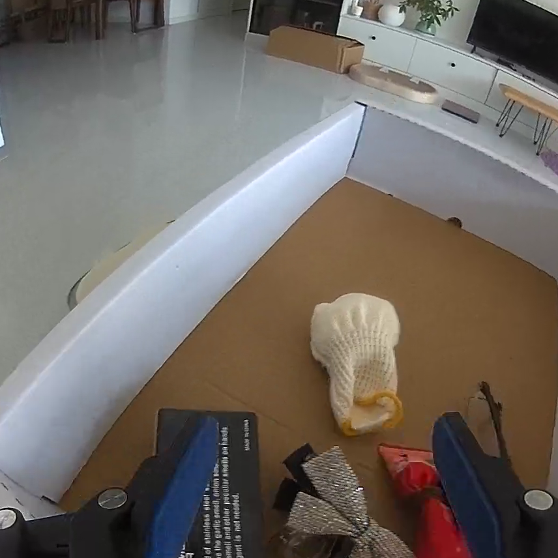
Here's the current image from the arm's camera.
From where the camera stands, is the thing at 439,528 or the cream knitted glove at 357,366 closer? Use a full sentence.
Depth-wise, of the thing at 439,528 and the cream knitted glove at 357,366, the nearer is the thing at 439,528.
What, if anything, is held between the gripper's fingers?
The gripper's fingers are apart and do not appear to be gripping anything.
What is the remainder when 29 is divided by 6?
The remainder is 5, because 6 multiplied by 4 is 24 and 29 minus 24 is 5.
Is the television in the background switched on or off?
It appears switched off.
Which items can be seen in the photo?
A cream knitted glove, a black box with white text, a glittery silver bow, a red item and a thin dark object lie in a white-walled box, with a television, white cabinets, a plant and a cardboard box in the background.
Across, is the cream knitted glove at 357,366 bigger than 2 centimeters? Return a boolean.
True
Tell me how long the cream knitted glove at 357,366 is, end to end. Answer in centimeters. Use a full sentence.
The span of the cream knitted glove at 357,366 along its longest direction is 9.9 centimeters.
